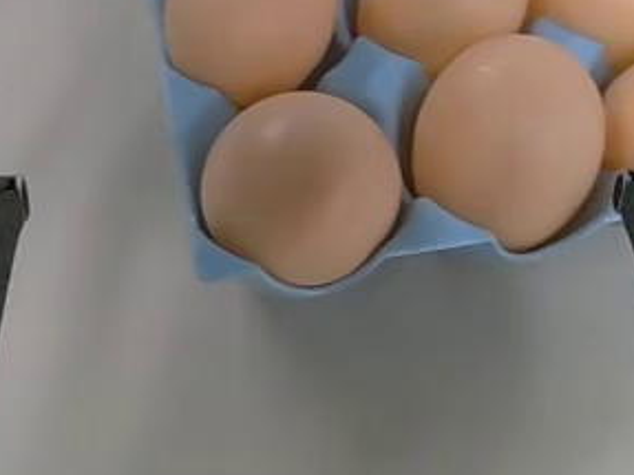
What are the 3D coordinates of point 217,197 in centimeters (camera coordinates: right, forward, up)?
(-2.0, 17.6, 0.8)

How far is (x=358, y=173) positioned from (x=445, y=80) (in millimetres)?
36

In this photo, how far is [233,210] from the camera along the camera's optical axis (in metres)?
0.174

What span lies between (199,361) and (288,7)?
3.17 inches

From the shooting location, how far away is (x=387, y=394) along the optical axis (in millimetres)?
186

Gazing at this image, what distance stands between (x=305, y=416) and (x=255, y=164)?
0.171 feet

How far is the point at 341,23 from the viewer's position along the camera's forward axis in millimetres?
217

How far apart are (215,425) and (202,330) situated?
0.074 ft

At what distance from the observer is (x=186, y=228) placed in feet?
0.688

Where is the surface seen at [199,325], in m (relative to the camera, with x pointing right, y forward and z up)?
(-0.026, 0.194, -0.019)

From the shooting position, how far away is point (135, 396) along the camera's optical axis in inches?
7.16

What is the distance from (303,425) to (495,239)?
0.054m

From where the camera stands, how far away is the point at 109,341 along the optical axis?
19.0 cm

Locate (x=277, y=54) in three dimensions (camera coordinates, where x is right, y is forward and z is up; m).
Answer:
(-0.009, 0.196, 0.042)

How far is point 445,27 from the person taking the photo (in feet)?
0.676

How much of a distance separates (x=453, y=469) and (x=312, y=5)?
0.104 m

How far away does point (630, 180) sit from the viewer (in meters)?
0.105

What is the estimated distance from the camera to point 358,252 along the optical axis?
17.4 cm
